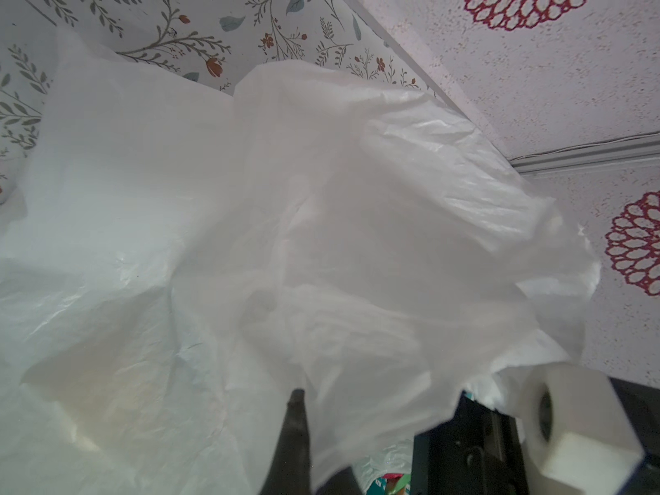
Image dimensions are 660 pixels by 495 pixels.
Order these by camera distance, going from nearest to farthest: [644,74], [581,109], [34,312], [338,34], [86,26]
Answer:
1. [34,312]
2. [86,26]
3. [338,34]
4. [644,74]
5. [581,109]

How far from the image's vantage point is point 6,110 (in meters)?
0.183

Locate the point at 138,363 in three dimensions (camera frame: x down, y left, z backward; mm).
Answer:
(82, 145, -201)

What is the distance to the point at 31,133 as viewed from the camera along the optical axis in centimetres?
19.1

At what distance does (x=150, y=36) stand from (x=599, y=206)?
33.72 inches

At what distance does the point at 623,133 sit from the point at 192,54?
802 mm

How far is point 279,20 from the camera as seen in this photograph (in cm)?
30.4

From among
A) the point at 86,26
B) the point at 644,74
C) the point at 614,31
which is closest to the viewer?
the point at 86,26

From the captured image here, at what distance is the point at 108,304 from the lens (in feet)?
0.627

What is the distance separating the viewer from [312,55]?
0.332 meters

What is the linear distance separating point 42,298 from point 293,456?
21.0 cm

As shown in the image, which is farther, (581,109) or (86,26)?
(581,109)

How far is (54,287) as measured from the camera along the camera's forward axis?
0.175 m

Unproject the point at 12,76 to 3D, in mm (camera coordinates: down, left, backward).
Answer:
(-115, 227, -184)

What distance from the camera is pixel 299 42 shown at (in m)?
0.320

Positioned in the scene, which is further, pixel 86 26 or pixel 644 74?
pixel 644 74

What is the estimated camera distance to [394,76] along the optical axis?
1.372 feet

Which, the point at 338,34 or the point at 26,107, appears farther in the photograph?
the point at 338,34

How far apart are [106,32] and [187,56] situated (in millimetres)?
61

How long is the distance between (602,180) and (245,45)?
78.3cm

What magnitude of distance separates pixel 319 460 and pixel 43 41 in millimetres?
312

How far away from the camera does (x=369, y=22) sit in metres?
0.386

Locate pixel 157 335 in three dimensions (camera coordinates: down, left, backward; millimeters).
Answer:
(63, 132, -205)
